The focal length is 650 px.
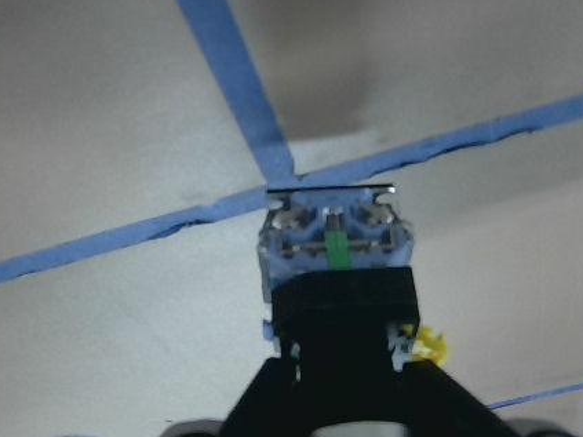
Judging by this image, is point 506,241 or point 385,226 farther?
point 506,241

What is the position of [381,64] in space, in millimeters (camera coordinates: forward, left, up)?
(160, -22, 38)

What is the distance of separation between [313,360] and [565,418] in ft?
1.129

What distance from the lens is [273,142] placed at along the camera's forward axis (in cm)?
17.7

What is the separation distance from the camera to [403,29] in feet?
0.500

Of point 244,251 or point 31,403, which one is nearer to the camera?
point 244,251

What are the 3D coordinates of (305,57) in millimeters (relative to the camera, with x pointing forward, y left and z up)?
(155, -3, 39)

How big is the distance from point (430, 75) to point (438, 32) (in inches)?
0.51

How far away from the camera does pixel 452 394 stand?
129 mm

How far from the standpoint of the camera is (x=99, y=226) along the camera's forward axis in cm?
19.7

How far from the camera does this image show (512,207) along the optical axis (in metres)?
0.216

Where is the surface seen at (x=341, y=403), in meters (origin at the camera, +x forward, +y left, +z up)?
(0.125, -0.010, -0.036)

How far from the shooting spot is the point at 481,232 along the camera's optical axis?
226 mm

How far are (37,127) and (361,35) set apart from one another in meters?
0.083

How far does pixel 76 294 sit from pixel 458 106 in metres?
0.141

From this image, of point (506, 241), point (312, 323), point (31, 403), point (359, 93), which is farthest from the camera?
point (31, 403)

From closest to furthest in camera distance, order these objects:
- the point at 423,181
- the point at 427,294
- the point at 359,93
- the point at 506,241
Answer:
the point at 359,93
the point at 423,181
the point at 506,241
the point at 427,294

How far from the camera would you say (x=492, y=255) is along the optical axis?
0.239 m

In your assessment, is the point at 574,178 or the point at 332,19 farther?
the point at 574,178

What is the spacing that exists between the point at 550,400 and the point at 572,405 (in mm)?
25

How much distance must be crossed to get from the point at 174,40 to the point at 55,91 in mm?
32

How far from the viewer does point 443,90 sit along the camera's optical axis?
0.169 m

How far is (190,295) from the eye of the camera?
235 mm
